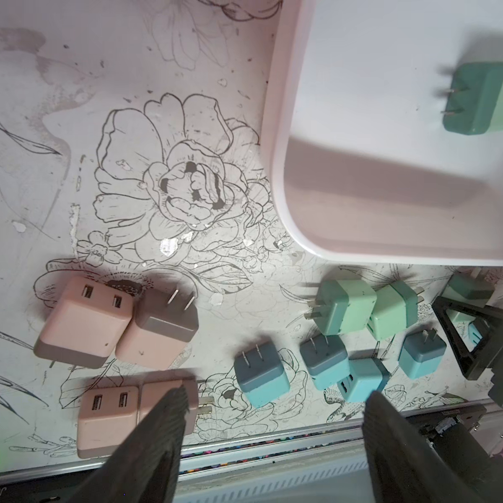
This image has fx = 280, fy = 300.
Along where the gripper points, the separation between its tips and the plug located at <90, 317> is seven centimetres.
